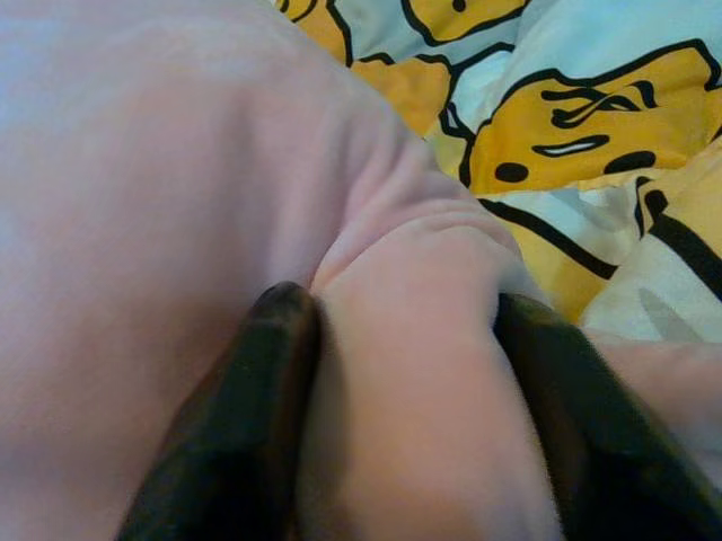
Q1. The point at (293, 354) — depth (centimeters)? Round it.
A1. It's 7 centimeters away.

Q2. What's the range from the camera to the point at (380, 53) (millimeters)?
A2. 299 millimeters.

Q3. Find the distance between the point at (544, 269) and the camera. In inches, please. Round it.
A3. Looks like 7 inches.

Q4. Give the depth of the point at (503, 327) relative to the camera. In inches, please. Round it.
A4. Depth: 3 inches.

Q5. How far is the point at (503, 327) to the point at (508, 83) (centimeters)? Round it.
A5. ~20 centimeters

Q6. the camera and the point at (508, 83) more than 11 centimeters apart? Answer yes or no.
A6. yes

